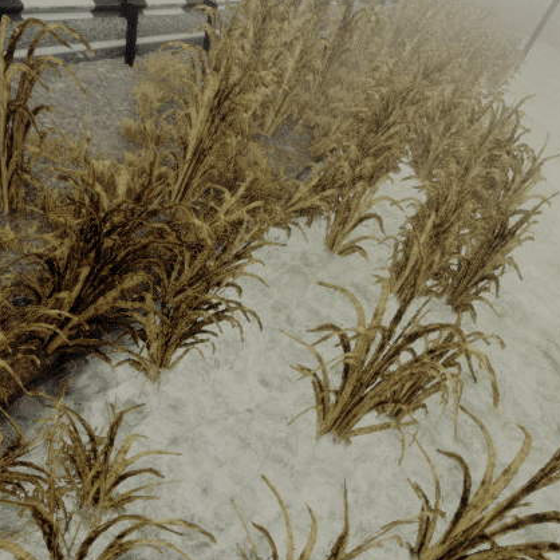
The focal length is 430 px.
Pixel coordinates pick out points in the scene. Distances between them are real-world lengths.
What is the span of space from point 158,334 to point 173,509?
44.1 inches

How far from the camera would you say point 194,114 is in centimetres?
332

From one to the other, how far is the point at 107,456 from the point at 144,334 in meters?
1.19

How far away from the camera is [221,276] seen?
3.26m

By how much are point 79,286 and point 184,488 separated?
1609mm

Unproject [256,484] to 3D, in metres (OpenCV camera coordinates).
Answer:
(-0.15, 1.42, 3.32)

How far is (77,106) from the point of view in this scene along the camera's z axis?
5.29 meters

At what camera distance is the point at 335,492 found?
343 cm

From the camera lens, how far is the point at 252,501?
3237 millimetres

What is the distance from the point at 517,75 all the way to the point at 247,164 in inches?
924

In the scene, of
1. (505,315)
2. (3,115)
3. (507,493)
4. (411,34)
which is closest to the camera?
(3,115)

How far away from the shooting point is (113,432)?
7.20 feet

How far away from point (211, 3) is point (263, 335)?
6483 mm

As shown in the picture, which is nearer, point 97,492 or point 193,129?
point 97,492

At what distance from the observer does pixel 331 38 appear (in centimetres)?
684

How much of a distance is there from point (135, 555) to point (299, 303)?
2495 mm

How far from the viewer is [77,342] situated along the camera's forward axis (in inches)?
116

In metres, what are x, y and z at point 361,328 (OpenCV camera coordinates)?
(0.45, 0.25, 2.34)

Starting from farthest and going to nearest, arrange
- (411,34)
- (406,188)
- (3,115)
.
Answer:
(411,34) → (406,188) → (3,115)

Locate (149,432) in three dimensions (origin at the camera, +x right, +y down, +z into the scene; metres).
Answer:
(-0.93, 1.06, 3.37)

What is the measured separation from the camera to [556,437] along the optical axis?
172 inches

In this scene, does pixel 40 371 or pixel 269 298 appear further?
pixel 269 298

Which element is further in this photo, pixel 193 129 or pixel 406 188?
pixel 406 188
